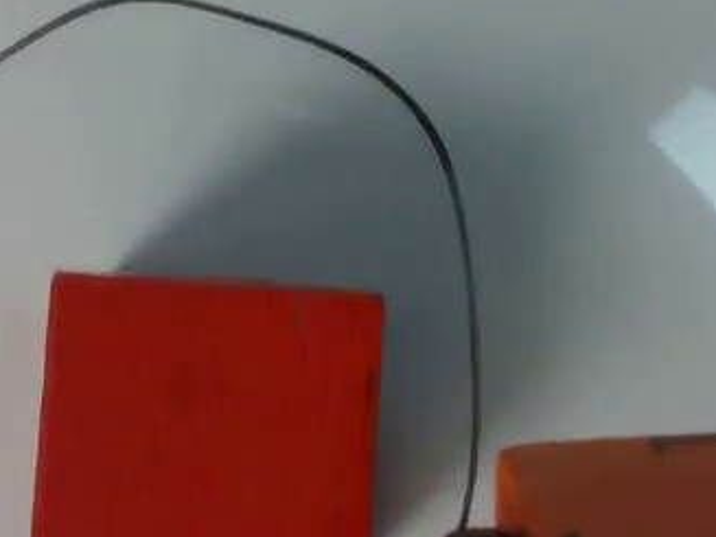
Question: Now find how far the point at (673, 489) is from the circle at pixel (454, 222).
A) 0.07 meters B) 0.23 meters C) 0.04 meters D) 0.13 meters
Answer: D

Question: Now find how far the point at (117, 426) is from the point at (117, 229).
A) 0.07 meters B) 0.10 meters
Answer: A

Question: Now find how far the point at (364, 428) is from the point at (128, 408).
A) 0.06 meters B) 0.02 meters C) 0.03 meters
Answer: C

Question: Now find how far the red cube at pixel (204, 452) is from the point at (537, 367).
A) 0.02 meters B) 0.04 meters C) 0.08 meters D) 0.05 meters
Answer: C

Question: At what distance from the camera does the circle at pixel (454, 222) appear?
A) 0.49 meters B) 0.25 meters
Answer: B

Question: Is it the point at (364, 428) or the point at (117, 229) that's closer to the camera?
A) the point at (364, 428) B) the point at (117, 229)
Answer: A

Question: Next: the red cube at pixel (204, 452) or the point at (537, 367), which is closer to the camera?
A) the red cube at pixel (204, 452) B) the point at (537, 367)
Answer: A

